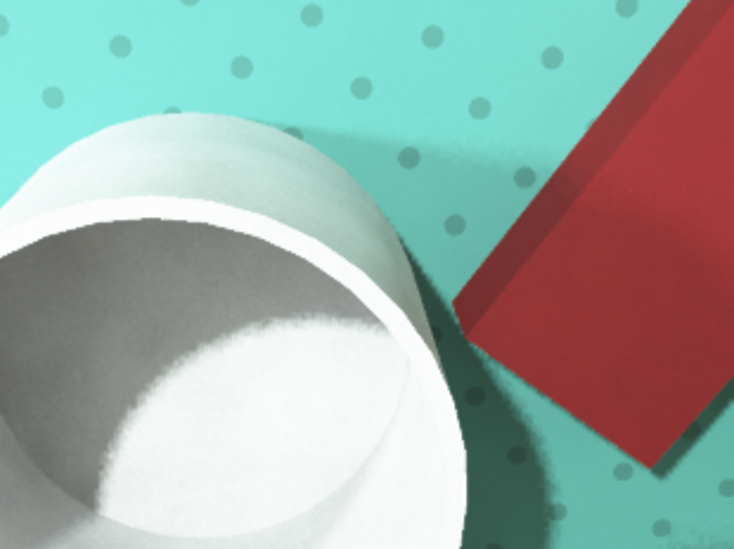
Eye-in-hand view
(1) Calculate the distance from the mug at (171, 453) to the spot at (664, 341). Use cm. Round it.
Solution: 10 centimetres
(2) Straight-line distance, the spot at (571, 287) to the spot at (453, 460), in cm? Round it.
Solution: 6 centimetres
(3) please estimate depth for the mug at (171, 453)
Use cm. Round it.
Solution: 27 centimetres
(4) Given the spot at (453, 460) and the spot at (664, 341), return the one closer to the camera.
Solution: The spot at (453, 460)
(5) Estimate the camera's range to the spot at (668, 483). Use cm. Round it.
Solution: 28 centimetres
